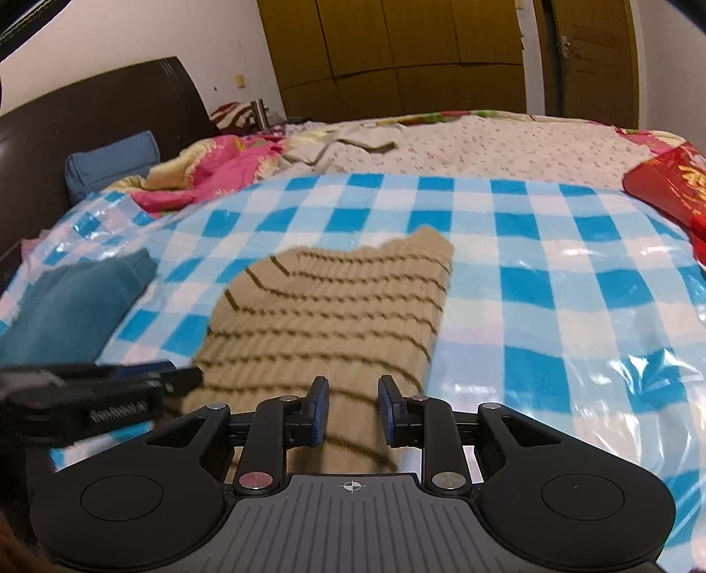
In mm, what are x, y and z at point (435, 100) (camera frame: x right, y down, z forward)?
(523, -1302, 1763)

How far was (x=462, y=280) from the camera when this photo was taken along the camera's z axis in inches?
12.17

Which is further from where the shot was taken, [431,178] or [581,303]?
[431,178]

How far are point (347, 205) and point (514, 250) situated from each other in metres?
0.24

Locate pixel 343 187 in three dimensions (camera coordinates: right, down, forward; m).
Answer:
(-0.015, -0.182, 0.490)

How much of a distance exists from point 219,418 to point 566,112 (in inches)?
110.88

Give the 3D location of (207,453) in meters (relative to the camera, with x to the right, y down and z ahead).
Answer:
(-0.033, 0.034, 0.064)

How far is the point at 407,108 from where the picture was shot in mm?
1853

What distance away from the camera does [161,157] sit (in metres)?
1.01

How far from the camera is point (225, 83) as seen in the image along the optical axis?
1466 millimetres

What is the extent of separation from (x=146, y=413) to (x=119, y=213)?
0.70 meters

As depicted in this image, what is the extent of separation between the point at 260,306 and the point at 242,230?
25.9cm

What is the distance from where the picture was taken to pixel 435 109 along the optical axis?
5.918ft

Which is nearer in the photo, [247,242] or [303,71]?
[247,242]

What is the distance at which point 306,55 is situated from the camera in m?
1.74

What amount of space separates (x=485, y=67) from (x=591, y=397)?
2.12 metres

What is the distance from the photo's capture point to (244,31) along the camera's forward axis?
1.48m

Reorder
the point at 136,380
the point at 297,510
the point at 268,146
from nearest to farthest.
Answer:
the point at 297,510
the point at 136,380
the point at 268,146

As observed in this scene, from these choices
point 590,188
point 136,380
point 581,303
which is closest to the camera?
point 136,380

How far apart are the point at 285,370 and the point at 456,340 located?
137mm

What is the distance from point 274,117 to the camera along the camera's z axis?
1.52 m

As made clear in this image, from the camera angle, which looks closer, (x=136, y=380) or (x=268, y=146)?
(x=136, y=380)

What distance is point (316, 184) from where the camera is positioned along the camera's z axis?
1.679 ft
